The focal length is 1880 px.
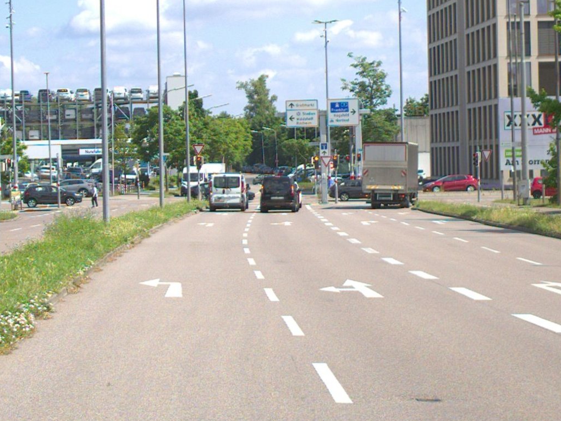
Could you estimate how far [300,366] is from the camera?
53.5 feet

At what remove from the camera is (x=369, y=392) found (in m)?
14.3

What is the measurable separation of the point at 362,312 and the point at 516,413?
10.5 meters

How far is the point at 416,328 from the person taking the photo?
2067 cm

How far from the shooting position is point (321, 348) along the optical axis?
18.2 metres

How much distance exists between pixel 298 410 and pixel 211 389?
1.46 m

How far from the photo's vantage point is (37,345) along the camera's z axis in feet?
60.1

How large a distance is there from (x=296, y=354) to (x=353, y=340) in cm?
191

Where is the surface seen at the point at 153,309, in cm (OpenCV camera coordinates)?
(-163, 126, 2406)

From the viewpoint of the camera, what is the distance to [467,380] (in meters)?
15.4

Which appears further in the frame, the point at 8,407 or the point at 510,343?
the point at 510,343

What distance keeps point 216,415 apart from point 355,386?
2.21 metres

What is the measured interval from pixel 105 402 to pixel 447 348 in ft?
18.4

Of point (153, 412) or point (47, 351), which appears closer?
point (153, 412)

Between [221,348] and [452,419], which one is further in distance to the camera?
[221,348]

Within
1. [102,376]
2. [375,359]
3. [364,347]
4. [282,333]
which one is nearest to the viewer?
[102,376]

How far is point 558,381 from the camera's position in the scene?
608 inches

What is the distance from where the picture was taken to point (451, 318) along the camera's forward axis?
22.7 metres

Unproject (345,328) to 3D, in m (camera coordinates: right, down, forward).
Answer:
(0.72, 1.29, 20.83)

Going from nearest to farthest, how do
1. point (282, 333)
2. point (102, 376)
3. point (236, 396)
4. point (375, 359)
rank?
point (236, 396) → point (102, 376) → point (375, 359) → point (282, 333)

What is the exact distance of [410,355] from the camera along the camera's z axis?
57.7ft

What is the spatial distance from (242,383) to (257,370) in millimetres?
1129

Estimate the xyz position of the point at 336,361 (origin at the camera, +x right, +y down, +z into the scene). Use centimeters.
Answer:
(50, 134, 1690)
